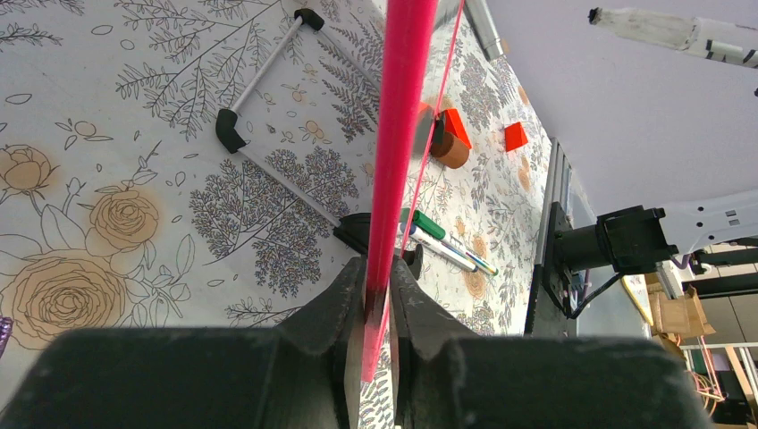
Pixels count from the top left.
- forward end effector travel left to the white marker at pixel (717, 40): 29 millimeters.
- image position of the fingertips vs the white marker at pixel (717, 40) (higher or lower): Lower.
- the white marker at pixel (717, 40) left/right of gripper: Right.
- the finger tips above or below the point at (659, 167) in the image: Below.
